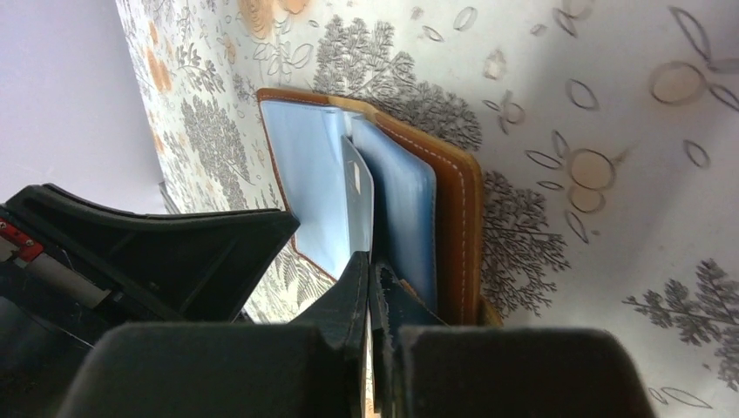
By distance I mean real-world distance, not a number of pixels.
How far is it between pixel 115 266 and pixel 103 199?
54.0 cm

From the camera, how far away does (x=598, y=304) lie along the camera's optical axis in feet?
0.331

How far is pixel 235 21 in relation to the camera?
213mm

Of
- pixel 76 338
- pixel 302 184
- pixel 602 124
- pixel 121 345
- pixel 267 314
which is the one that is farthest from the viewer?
pixel 267 314

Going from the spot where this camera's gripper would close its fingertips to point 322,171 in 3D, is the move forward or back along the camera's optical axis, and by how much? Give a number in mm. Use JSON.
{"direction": "forward", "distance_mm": 29}

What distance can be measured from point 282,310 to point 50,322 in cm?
19.1

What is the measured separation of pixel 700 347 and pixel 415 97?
101 millimetres

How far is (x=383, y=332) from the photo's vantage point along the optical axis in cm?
7.4

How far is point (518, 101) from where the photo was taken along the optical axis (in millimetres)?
99

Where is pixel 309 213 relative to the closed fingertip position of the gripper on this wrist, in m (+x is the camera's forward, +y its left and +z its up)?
(0.052, 0.033, 0.018)

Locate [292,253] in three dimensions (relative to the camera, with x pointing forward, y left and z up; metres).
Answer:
(0.262, 0.056, -0.028)

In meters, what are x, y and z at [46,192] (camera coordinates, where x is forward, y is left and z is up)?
(0.147, 0.129, 0.008)

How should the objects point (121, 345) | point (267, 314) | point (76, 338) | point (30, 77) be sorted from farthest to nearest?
point (30, 77)
point (267, 314)
point (76, 338)
point (121, 345)

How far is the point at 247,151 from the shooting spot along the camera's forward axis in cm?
26.5

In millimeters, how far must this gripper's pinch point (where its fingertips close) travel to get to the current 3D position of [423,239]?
35

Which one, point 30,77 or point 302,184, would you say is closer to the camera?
point 302,184

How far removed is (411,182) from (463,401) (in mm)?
90

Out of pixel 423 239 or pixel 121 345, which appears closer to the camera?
pixel 121 345

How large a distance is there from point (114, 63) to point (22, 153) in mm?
171

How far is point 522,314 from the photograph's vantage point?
4.81 inches

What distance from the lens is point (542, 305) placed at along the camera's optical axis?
115 mm

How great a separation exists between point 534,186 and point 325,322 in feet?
0.221

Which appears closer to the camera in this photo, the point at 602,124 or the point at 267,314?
the point at 602,124

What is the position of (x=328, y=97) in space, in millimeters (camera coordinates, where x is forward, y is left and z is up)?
(164, 20, 50)

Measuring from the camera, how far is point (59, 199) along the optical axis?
14.9cm

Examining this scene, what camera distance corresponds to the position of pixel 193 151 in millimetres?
380

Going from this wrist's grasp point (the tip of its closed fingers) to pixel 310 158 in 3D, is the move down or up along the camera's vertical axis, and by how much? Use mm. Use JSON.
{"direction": "up", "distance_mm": 45}
